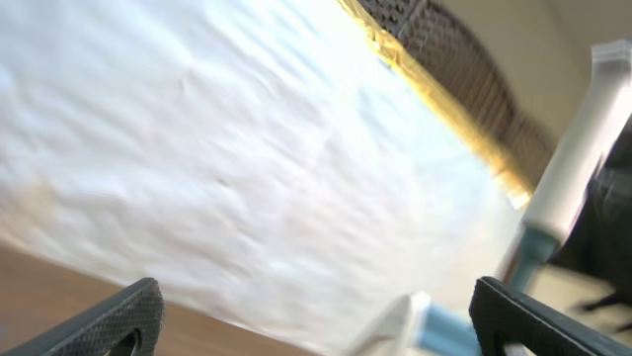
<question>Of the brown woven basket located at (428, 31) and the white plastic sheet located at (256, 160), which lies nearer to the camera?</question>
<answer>the white plastic sheet</answer>
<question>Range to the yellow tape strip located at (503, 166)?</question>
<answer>0.960 m</answer>
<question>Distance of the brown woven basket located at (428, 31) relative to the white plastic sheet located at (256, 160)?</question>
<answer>0.514 m</answer>
